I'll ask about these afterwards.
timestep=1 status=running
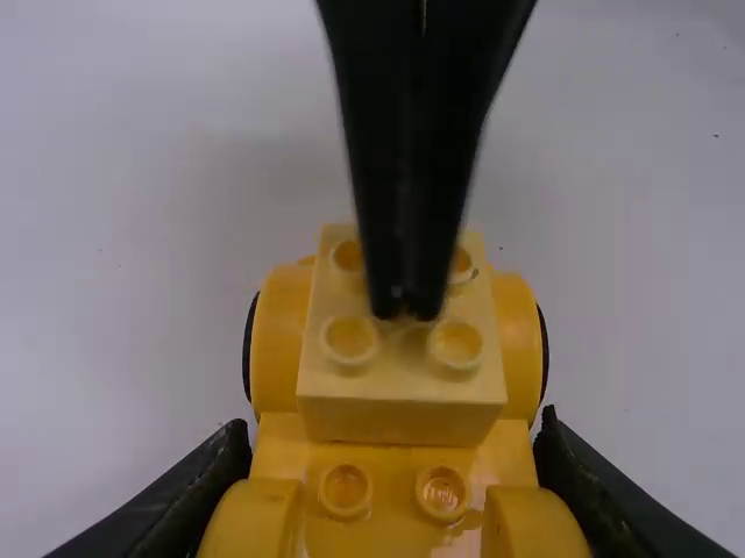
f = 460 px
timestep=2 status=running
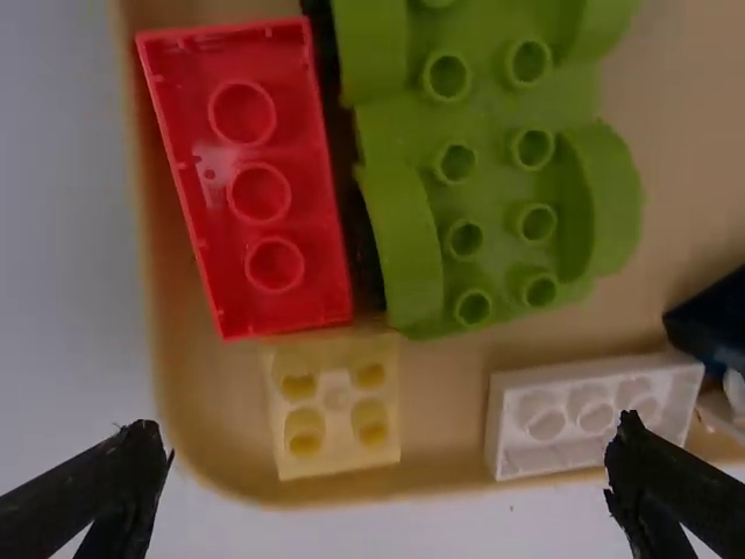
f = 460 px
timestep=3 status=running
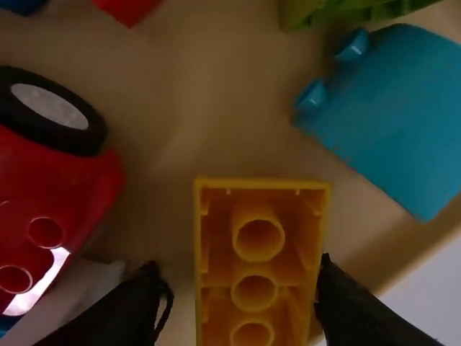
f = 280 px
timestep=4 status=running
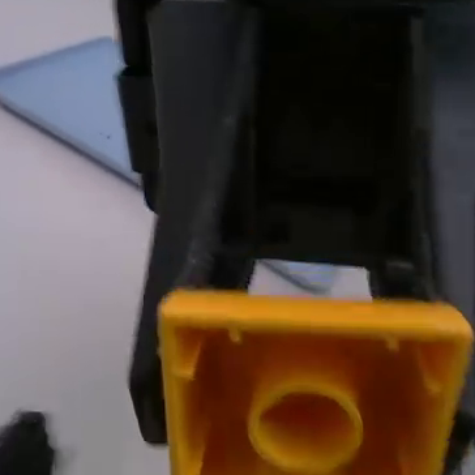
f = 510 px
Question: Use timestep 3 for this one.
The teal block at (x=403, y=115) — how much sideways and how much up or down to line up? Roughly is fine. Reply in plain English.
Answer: Needs 34 millimetres right and 58 millimetres up to point at the teal block at (x=403, y=115).

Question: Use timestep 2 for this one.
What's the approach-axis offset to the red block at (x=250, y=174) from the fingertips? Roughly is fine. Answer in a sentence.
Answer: That'd be 24 millimetres.

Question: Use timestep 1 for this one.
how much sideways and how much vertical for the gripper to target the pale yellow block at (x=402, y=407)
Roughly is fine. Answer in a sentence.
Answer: That's 2 millimetres right and 26 millimetres up.

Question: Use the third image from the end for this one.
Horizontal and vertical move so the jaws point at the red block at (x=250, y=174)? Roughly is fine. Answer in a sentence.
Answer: Translate 28 millimetres left and 51 millimetres up.

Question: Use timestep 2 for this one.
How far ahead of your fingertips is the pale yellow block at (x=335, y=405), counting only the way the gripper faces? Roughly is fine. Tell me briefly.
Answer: 17 millimetres more.

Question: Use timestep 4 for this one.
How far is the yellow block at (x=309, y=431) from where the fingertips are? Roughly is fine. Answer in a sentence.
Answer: The yellow block at (x=309, y=431) is 43 millimetres away.

